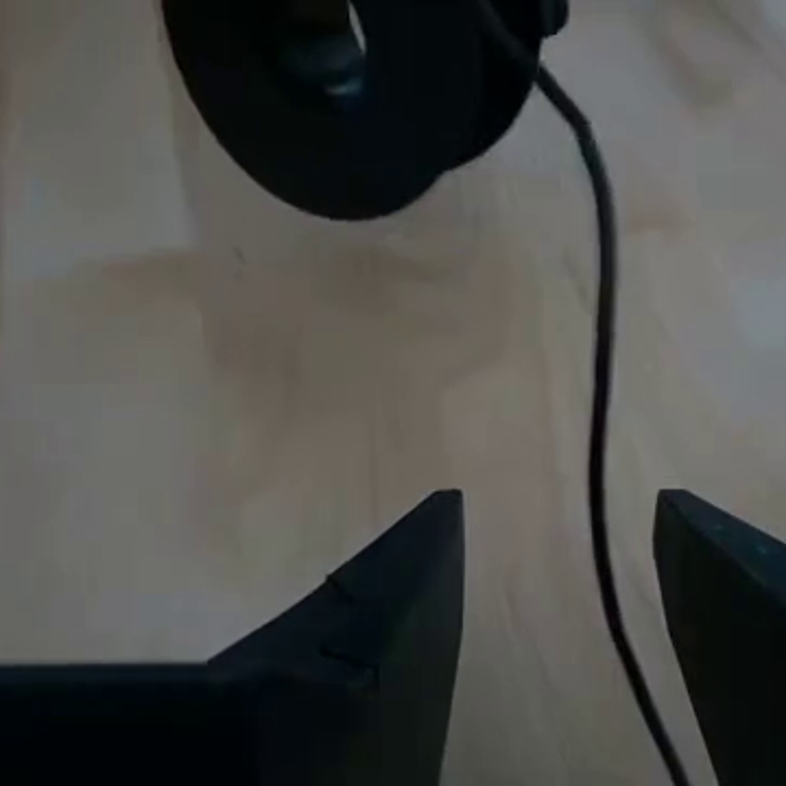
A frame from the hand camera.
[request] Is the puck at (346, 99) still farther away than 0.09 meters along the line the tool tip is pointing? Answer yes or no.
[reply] No
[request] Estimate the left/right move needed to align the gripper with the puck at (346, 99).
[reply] 0.038 meters left
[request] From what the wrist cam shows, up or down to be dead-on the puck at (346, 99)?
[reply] Up
